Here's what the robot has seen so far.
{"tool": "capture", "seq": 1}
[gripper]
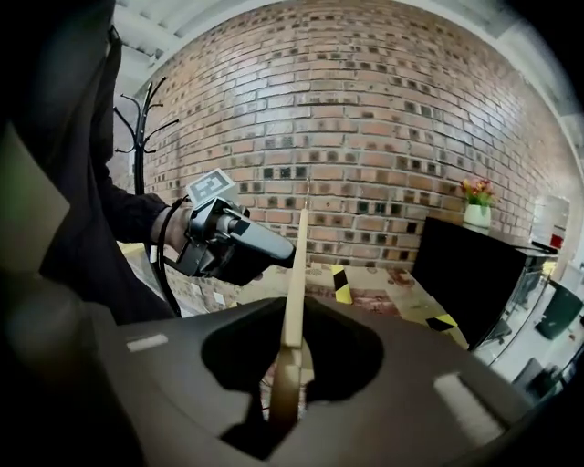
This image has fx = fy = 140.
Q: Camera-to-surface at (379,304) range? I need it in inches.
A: 13.1 inches, roughly.
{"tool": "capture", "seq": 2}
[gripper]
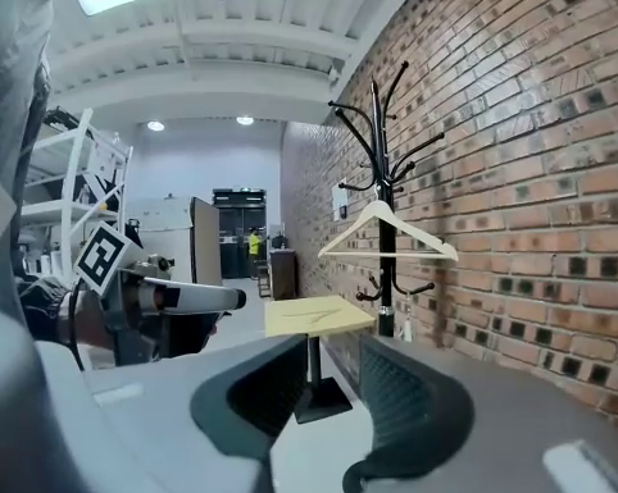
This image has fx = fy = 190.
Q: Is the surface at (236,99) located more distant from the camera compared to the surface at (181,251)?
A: no
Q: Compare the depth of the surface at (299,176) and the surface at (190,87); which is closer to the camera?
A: Should be the surface at (190,87).
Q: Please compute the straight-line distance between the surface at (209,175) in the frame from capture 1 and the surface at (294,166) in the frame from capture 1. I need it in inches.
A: I get 15.1 inches.
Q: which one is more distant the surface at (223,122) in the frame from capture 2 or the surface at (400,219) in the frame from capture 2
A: The surface at (223,122) in the frame from capture 2 is further away.
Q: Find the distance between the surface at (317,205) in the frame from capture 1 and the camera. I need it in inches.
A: Depth: 21.0 inches.
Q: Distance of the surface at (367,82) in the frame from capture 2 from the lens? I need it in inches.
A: 39.1 inches, roughly.
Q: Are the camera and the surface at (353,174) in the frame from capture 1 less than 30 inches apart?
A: yes
